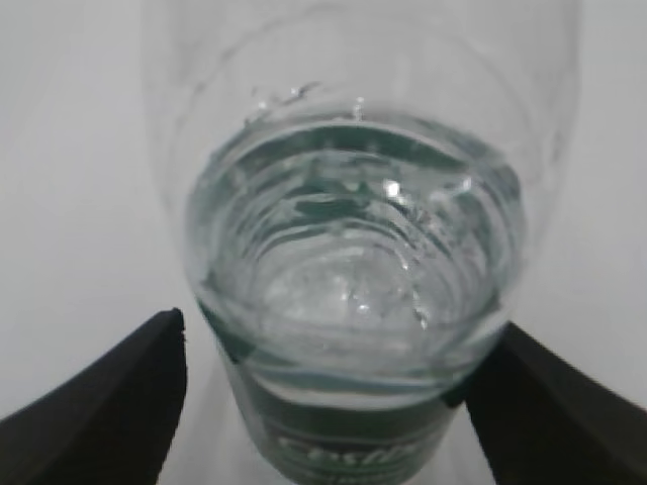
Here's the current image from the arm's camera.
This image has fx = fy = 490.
* **the surface at column 75, row 423 to the surface at column 324, row 109 dist:** 0.202 m.
* **camera-to-surface at column 378, row 418 distance:** 0.080 m.
* **farther one between the surface at column 207, row 169 and the surface at column 526, row 347:** The surface at column 207, row 169.
* **the surface at column 324, row 109 z-depth:** 0.252 m.
* **more distant: the surface at column 75, row 423 or the surface at column 573, row 16:** The surface at column 573, row 16.
* **lens-to-surface at column 330, row 24 distance:** 0.306 m.
* **Euclidean distance the surface at column 378, row 418 to the surface at column 330, row 24:** 0.274 m.
